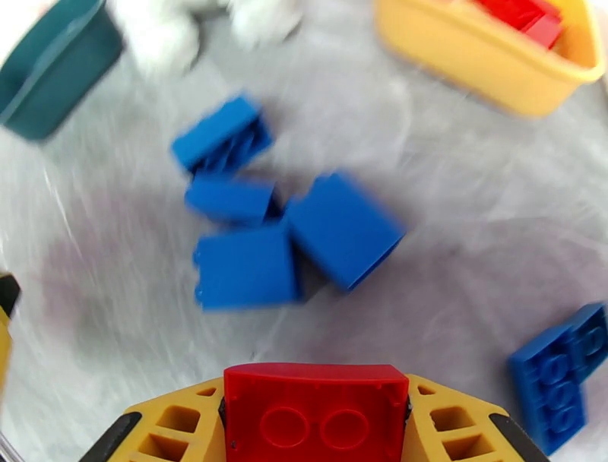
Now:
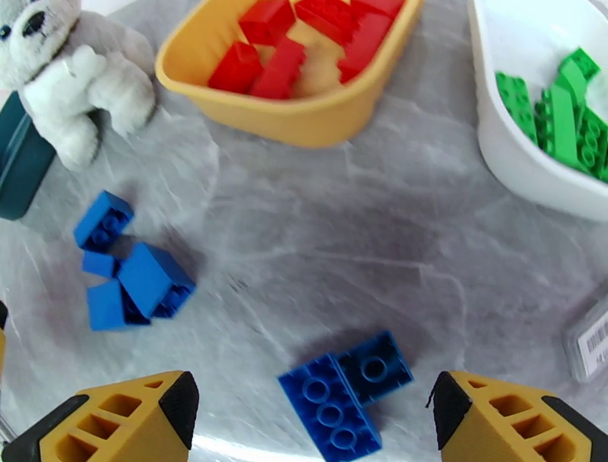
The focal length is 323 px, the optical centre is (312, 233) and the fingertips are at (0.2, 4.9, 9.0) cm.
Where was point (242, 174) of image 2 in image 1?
[442, 121]
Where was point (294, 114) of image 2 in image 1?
[562, 73]
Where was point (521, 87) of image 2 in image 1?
out of view
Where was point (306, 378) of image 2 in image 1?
[545, 359]
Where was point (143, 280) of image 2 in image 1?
[352, 231]
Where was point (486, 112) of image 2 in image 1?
out of view
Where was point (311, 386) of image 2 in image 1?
[549, 366]
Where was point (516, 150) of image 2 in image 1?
out of view
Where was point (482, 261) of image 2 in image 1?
out of view
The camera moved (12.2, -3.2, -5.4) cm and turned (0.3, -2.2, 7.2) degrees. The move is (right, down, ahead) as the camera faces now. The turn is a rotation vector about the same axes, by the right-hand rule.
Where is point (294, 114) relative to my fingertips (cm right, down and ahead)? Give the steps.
Match in image 1: (562, 73)
Lens distortion: too large to triangulate
Estimated depth: about 15.0 cm
Right of the camera: about -0.9 cm
Down from the camera: about -5.8 cm
Offset = (right, down, depth) - fingertips = (-0.9, -5.8, 15.0) - (0.2, 4.9, 9.0) = (-1.1, -10.7, 6.0) cm
Would closing now pinch that exact spot? no
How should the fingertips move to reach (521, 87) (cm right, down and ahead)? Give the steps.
Match in image 1: out of view, so can't triangulate
Estimated depth: about 17.1 cm
Right of the camera: about 15.0 cm
Down from the camera: about -10.3 cm
Offset = (right, down, depth) - fingertips = (15.0, -10.3, 17.1) - (0.2, 4.9, 9.0) = (14.8, -15.2, 8.1) cm
Would closing now pinch that exact spot? no
